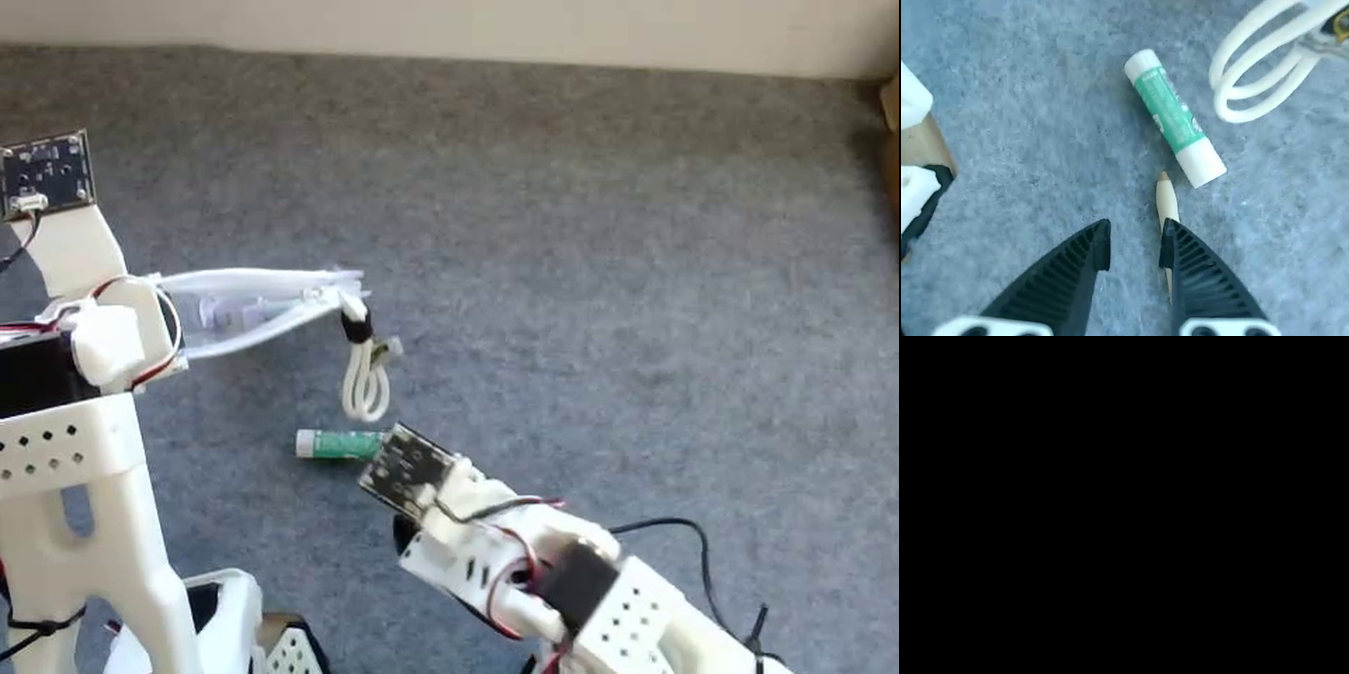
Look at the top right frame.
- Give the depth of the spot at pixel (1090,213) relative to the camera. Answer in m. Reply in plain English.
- 0.168 metres from the camera.
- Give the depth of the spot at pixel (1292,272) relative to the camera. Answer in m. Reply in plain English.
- 0.169 metres from the camera.
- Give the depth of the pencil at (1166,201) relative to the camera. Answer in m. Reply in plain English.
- 0.167 metres from the camera.
